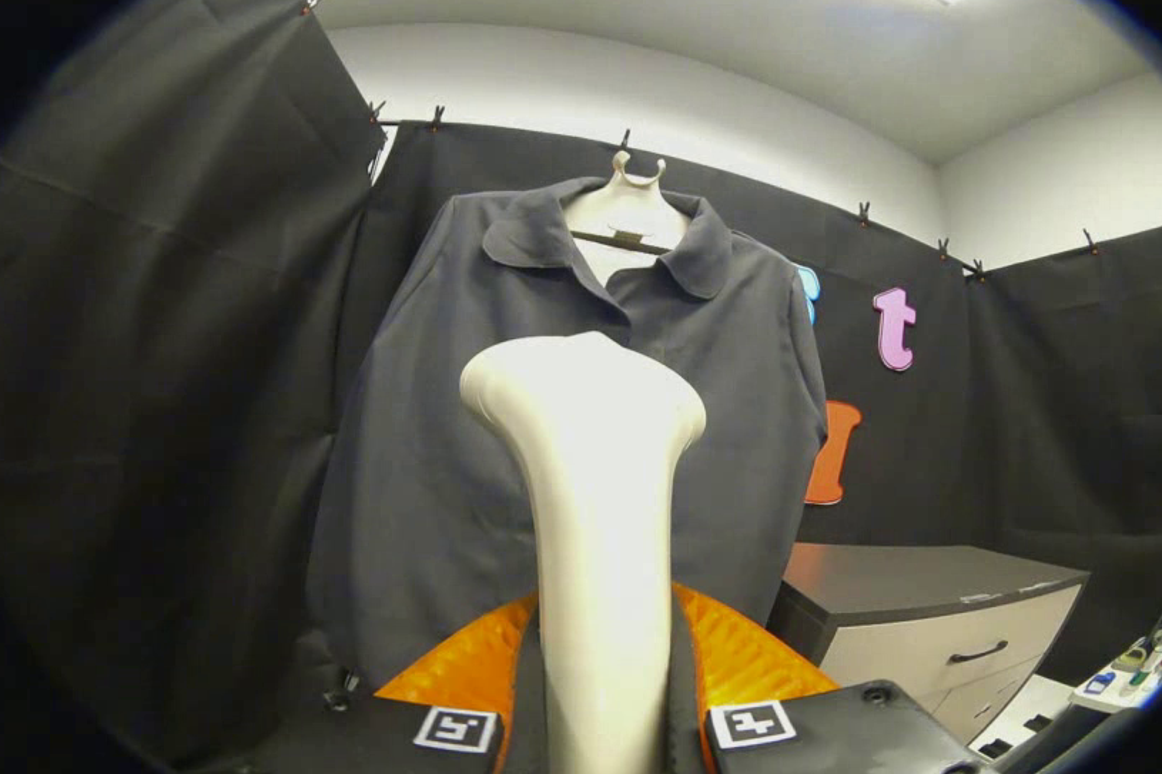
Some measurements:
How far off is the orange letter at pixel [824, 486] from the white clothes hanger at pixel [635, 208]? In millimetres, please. They're about 1029 mm apart.
